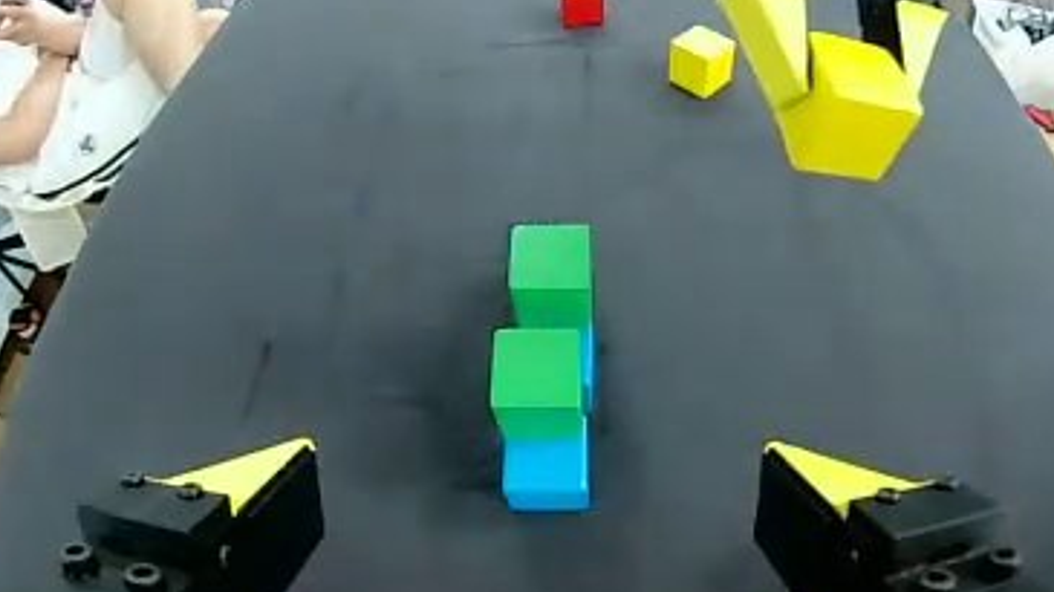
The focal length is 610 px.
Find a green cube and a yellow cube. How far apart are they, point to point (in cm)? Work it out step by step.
Green cube: at (550, 258), depth ≈ 23.2 cm
Yellow cube: at (850, 128), depth ≈ 14.9 cm
Offset in the image plane ≈ 8.9 cm
Depth offset = 23.2 - 14.9 = 8.3 cm
Straight-line distance = sqrt(offset in the image plane^2 + depth offset^2) = sqrt(8.9^2 + 8.3^2) = 12.2 cm
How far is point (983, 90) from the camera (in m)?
0.365
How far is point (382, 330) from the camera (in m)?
0.285
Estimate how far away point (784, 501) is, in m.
0.089
